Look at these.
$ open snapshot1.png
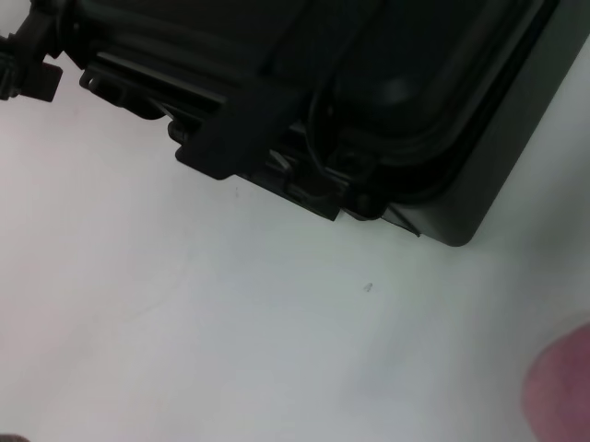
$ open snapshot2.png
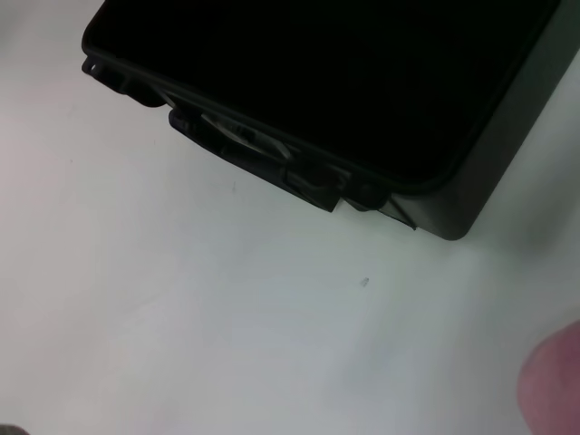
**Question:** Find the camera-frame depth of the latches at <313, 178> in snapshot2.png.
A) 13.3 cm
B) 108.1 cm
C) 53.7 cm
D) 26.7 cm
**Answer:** D

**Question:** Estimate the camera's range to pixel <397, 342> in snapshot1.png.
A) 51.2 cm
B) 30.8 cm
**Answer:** B

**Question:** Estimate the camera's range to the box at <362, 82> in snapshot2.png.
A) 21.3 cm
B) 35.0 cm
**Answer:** B

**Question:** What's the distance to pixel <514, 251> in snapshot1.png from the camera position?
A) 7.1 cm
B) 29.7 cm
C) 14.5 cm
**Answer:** B

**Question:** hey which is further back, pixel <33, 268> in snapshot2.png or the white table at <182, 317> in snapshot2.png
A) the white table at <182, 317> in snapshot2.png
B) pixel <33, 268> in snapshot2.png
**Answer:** B

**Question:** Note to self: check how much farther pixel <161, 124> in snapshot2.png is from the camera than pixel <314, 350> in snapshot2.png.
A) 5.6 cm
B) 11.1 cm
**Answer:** B

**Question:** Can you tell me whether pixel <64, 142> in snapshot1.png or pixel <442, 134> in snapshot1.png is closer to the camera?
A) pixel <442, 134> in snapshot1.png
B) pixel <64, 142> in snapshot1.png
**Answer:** A

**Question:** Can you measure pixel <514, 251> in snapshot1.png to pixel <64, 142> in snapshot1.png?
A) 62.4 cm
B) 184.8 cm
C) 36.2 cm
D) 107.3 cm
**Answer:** C

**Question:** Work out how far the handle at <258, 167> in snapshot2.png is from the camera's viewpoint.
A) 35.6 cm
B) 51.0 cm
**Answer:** A

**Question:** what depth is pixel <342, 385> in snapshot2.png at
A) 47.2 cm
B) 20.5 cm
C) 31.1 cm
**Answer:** C

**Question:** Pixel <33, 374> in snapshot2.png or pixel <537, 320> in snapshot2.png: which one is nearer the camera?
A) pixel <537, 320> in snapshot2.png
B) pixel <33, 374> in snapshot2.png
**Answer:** A

